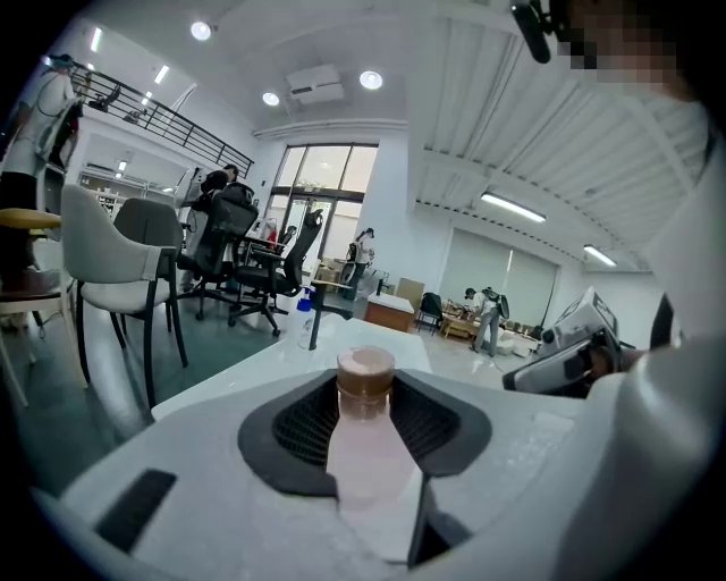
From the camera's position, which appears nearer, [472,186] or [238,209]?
[238,209]

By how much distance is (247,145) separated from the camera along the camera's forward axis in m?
4.24

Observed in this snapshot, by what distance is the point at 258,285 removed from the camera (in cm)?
124.8

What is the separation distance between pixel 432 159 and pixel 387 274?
2.68 m

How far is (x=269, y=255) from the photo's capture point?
115.8 cm

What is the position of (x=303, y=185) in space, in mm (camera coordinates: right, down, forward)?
(-1915, -3232, 4837)

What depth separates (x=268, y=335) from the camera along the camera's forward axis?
1.31m

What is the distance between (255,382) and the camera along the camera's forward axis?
0.795 ft

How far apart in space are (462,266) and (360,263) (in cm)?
259.4

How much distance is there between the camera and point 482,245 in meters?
3.82

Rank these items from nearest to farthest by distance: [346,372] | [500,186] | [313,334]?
[346,372]
[313,334]
[500,186]

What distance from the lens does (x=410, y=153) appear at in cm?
195.0

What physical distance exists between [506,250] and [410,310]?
165.67 inches

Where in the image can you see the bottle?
(366, 448)

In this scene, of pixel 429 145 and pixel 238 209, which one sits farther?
pixel 429 145

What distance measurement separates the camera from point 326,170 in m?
4.68

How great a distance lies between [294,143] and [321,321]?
276.58 inches

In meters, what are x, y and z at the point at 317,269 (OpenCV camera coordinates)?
(-1.210, -0.446, 4.359)
